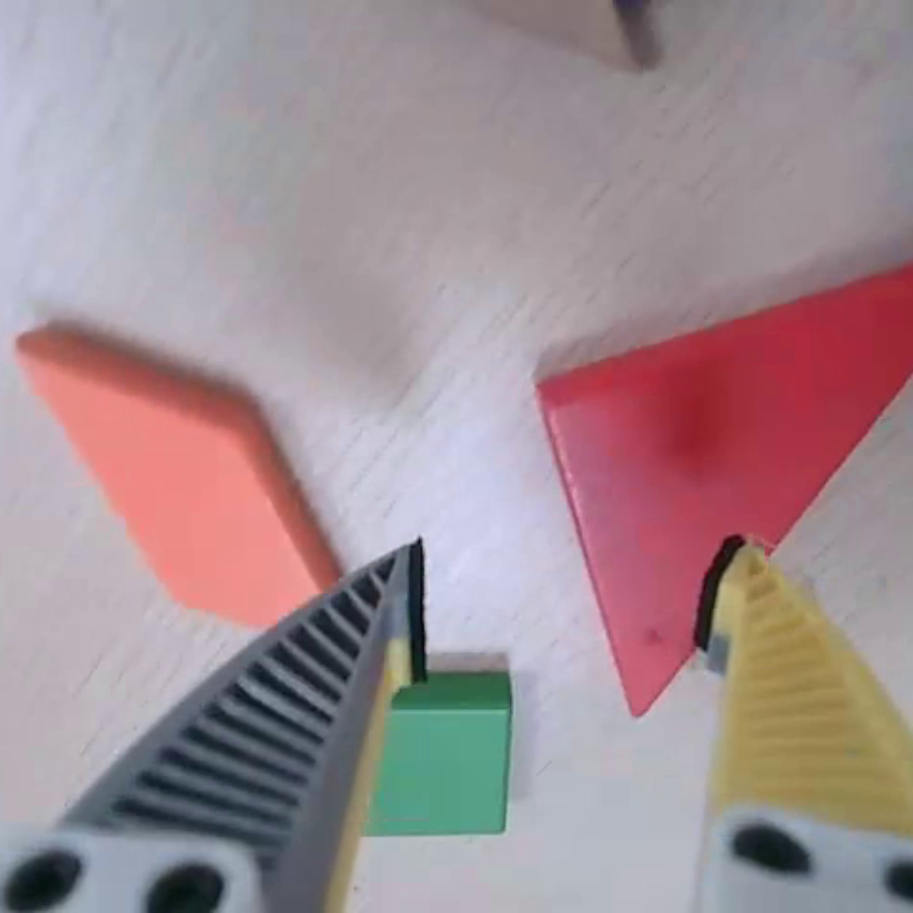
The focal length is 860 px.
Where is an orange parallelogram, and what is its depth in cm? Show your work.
Location: (170, 478)
Edge pixels: (111, 503), (258, 405)
Size in the image = √((258 − 111)² + (503 − 405)²) = 177 px
Real size ≈ 2.9 cm
Distance = focal length × real size ÷ size in the image = 860 × 2.9 ÷ 177 = 14.1 cm
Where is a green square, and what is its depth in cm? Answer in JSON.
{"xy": [444, 752], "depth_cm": 16.0}
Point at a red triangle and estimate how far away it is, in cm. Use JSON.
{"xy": [738, 428], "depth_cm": 13.8}
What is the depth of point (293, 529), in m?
0.14
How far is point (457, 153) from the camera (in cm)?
12.0
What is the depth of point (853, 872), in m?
0.07
